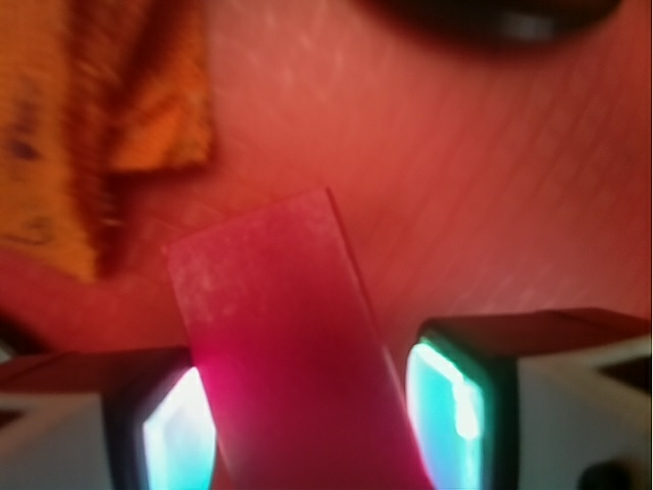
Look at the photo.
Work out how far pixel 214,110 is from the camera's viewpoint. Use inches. I'd estimate 3.0 in.
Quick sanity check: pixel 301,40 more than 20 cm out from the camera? No.
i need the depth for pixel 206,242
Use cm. It's 7.3 cm away.
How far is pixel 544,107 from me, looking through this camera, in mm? About 79 mm from the camera.
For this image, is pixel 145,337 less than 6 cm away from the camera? No.
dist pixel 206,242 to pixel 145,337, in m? roughly 0.038 m
